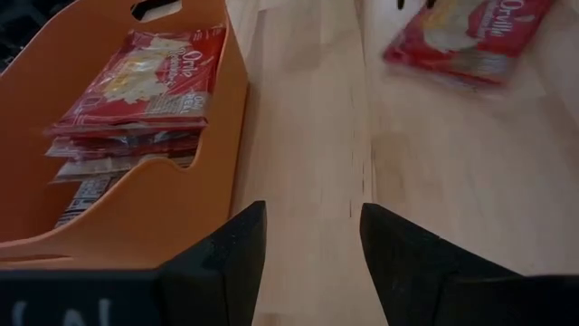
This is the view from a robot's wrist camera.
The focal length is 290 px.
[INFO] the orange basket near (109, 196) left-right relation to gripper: left
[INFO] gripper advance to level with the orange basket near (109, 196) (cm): 2.0
